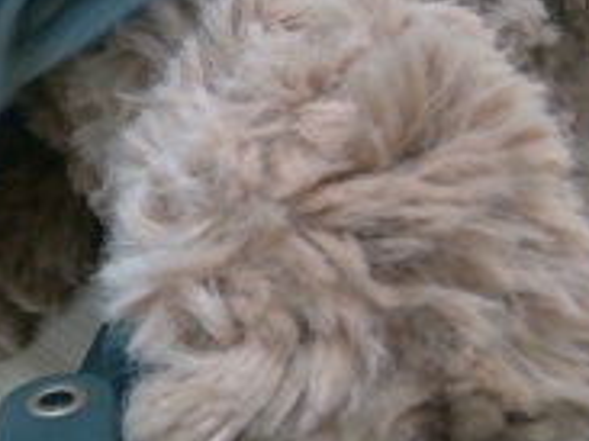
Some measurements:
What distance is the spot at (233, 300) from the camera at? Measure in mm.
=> 72
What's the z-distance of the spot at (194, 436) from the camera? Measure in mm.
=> 66
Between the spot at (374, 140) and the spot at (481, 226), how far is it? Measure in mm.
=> 14
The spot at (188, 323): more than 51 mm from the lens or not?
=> yes
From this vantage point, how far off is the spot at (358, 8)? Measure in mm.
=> 85
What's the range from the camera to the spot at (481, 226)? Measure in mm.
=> 72
